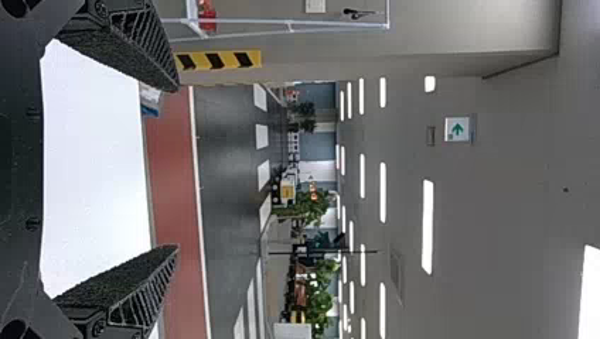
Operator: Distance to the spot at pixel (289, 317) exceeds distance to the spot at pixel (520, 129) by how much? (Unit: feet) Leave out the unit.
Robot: 22.4
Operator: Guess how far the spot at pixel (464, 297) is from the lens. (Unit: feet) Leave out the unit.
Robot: 10.5
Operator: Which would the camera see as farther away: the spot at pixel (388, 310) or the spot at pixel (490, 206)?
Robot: spot at pixel (388, 310)
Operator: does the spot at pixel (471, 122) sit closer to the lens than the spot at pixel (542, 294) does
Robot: No
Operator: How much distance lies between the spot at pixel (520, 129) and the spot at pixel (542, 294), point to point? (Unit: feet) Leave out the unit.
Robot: 3.9
